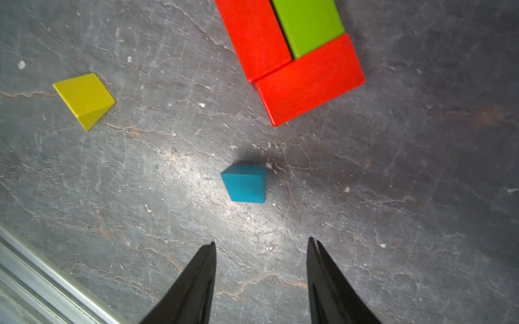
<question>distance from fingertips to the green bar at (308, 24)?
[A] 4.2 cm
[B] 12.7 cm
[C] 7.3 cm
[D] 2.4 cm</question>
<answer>[B]</answer>
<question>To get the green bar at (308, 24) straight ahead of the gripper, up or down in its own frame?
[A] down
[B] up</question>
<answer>[B]</answer>
